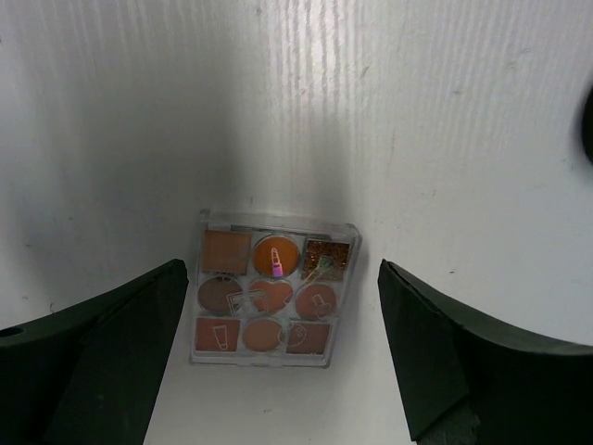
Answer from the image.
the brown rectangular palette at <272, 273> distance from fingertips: 0.6 centimetres
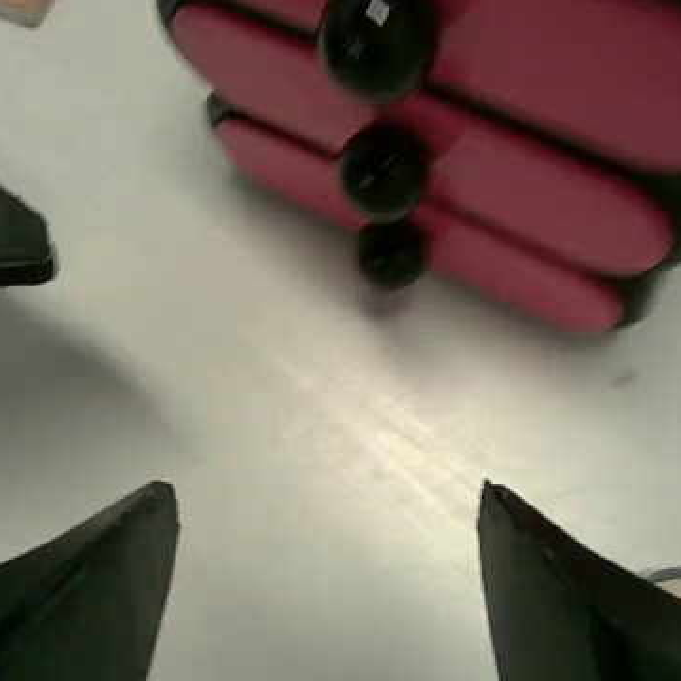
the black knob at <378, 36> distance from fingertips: 11.3 centimetres
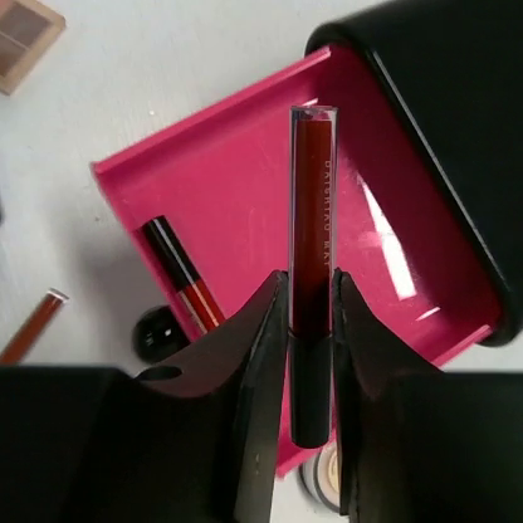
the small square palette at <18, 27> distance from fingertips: 32.4 centimetres
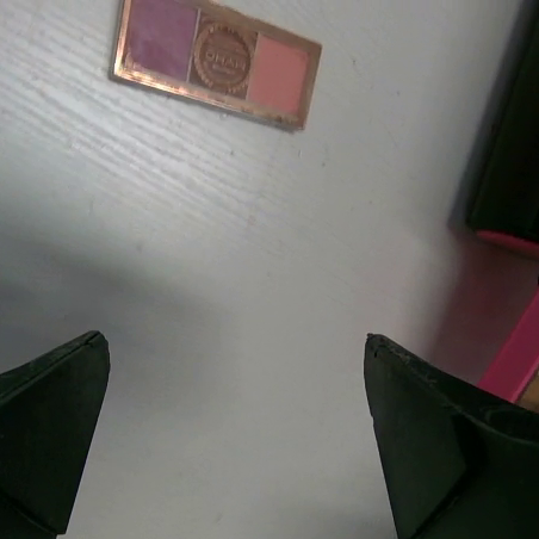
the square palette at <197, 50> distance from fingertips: 15.8 centimetres
